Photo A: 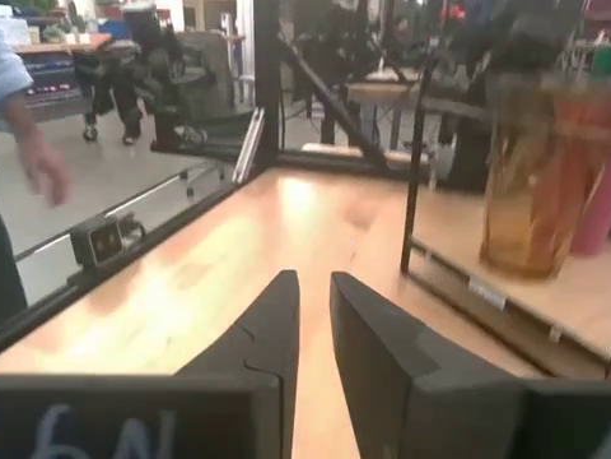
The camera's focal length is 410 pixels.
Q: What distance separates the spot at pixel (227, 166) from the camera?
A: 31.0 inches
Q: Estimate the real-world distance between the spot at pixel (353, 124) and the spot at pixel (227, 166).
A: 9.7 inches
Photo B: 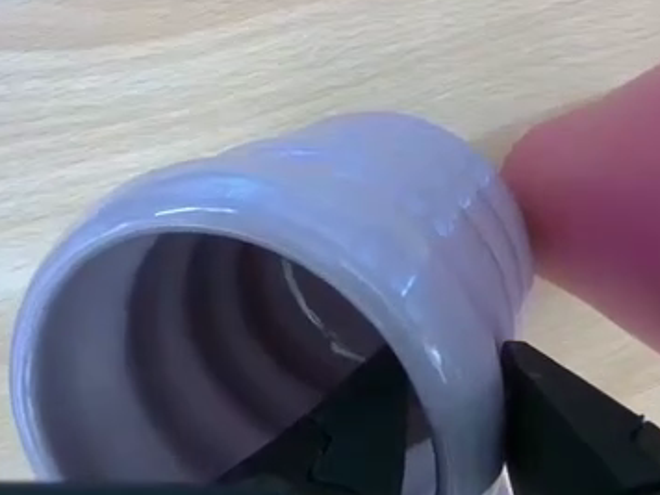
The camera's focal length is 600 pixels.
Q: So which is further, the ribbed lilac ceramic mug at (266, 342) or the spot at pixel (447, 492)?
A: the ribbed lilac ceramic mug at (266, 342)
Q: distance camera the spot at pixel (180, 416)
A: 5.1 inches
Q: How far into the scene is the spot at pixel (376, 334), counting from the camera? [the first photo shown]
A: 2.9 inches
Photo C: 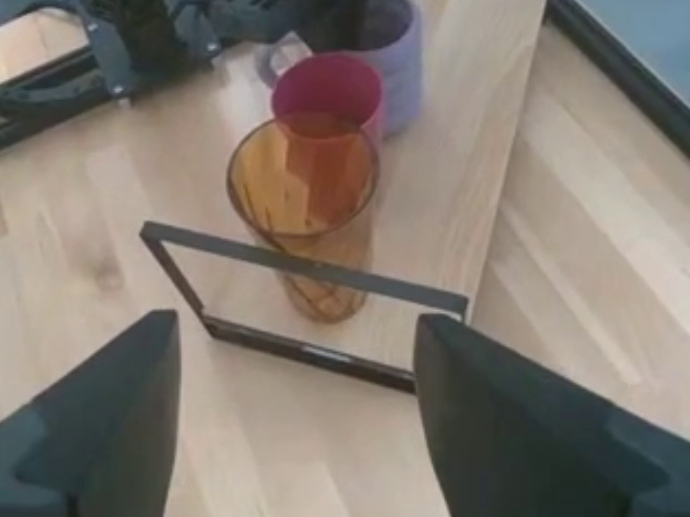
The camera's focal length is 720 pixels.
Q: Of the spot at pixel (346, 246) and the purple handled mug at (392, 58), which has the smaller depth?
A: the spot at pixel (346, 246)
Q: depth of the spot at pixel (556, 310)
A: 23.2 inches
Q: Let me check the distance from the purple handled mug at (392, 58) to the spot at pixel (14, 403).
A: 16.5 inches
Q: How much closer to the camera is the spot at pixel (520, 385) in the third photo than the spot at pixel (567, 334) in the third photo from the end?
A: 8.9 inches
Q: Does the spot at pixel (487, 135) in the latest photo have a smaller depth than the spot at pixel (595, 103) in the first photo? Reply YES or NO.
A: NO
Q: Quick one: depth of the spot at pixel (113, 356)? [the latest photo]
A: 3.3 inches
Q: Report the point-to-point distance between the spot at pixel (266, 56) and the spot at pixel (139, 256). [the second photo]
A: 3.8 inches
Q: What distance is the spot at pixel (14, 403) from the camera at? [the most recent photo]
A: 23.0 inches
